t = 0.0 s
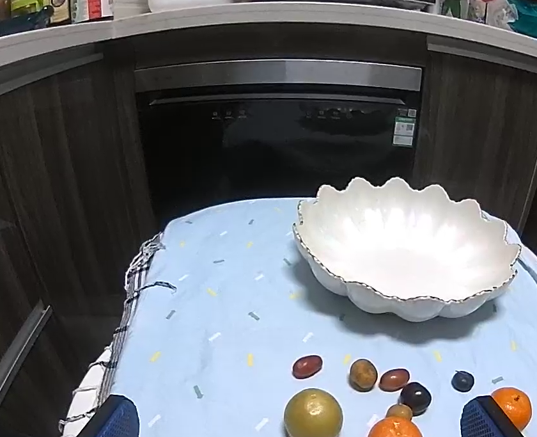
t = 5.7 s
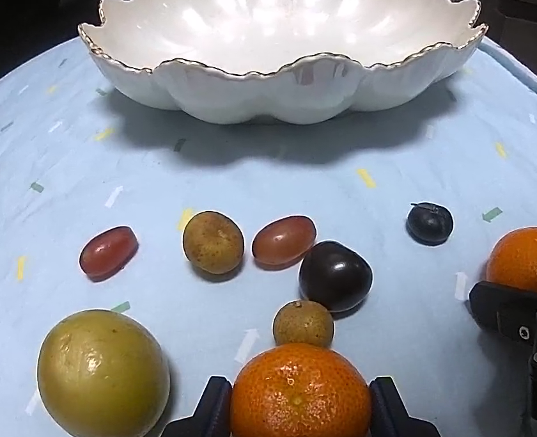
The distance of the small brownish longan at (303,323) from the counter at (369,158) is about 11.9 cm.
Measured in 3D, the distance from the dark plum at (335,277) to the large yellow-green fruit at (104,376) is 8.9 cm.
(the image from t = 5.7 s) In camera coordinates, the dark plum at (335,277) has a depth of 14.4 cm.
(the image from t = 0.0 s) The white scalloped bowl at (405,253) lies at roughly 51.6 cm from the camera.
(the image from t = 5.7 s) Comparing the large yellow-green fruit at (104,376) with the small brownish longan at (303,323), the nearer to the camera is the large yellow-green fruit.
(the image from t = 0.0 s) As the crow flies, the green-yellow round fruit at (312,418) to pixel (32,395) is 44.4 cm.
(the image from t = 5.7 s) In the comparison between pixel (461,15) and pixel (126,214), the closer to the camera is pixel (126,214).
